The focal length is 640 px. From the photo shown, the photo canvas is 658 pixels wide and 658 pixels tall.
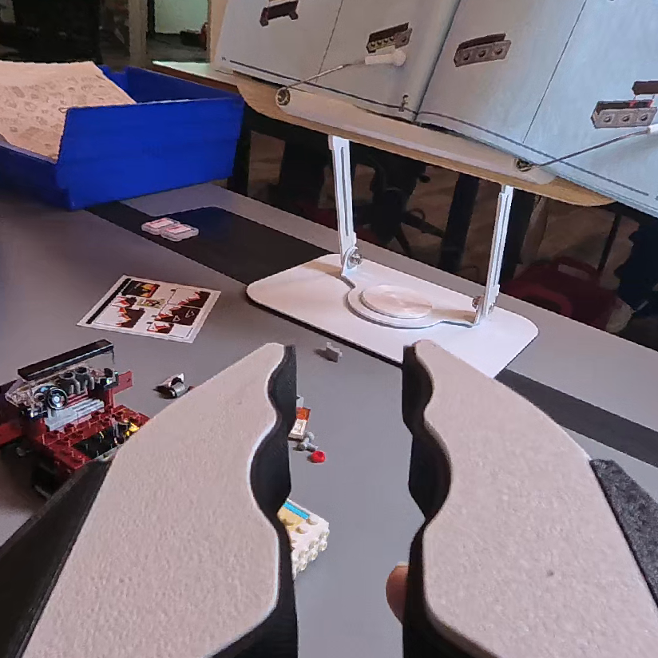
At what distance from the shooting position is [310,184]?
7.943ft

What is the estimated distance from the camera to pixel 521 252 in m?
2.163

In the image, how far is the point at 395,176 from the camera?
6.686 feet

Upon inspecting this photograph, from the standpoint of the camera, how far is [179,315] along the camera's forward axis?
51.0cm

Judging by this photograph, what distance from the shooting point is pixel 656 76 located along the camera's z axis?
38.1 cm
